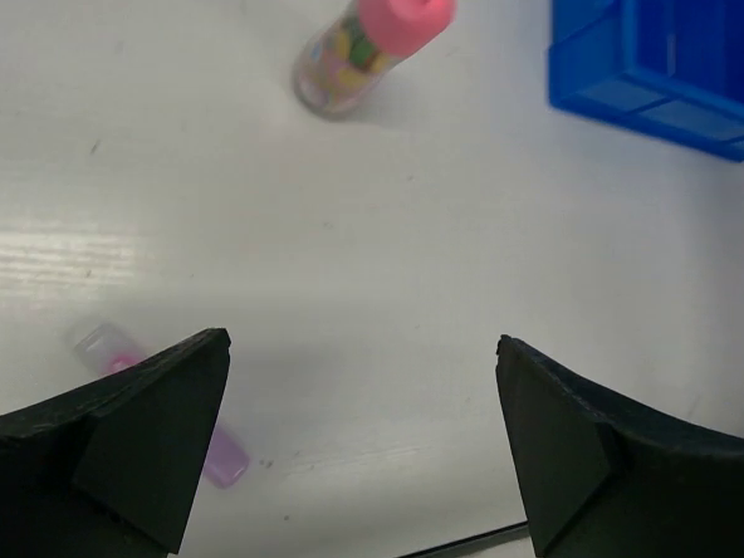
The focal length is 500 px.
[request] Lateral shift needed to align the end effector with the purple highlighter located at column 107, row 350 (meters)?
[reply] left: 0.141
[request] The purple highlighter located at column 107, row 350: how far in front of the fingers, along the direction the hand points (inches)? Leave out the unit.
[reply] 2.3
